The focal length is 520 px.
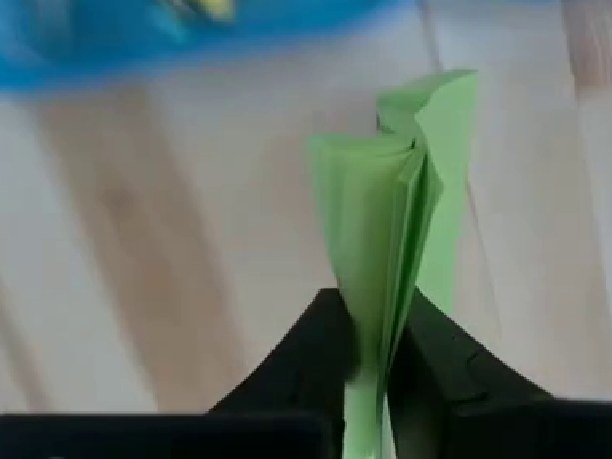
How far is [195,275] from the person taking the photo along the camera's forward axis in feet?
0.596

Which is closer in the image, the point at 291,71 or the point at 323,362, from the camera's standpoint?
the point at 323,362

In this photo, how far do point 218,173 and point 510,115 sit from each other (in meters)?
0.102

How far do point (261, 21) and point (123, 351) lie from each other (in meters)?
0.122

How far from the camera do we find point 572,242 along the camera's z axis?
0.193 metres

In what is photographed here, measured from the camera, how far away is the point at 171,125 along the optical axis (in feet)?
0.552

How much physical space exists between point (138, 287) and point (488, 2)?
0.494 ft

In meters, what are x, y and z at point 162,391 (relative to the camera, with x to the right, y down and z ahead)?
(-0.053, 0.059, 0.191)

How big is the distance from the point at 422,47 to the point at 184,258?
10.6cm

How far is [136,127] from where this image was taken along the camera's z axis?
16.7 cm

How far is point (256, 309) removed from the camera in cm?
18.7

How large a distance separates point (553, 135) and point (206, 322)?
0.139 m

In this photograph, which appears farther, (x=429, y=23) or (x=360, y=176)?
(x=429, y=23)

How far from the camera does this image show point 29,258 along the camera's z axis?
174mm

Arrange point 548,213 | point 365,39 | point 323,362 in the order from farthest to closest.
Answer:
point 548,213
point 365,39
point 323,362

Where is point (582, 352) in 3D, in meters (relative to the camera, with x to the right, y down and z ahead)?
(0.109, 0.048, 0.205)

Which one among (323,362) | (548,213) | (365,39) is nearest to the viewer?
(323,362)

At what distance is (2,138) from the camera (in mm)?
164

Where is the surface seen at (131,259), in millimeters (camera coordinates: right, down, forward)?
(-60, 10, 178)

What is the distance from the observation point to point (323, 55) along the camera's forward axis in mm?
168

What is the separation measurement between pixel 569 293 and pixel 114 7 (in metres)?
0.188

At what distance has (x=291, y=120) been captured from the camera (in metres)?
0.172
